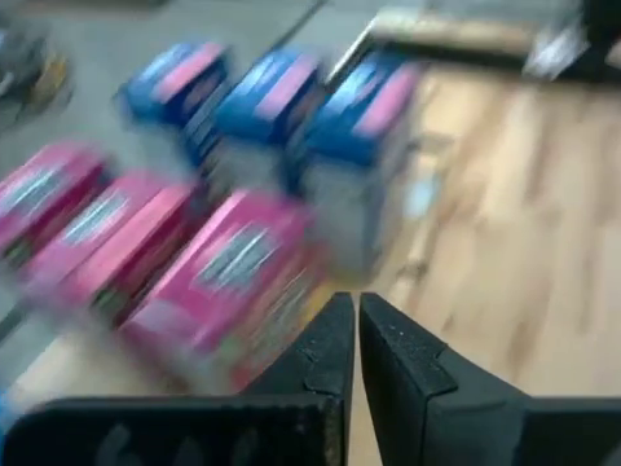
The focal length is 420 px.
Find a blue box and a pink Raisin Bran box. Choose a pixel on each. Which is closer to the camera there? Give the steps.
Blue box: at (359, 135), depth ~ 20.7 cm
Pink Raisin Bran box: at (217, 319), depth ~ 14.6 cm
Depths: 14.6 < 20.7
Closer: pink Raisin Bran box
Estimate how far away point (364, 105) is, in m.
0.219
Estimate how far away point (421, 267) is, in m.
0.473
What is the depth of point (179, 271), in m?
0.156
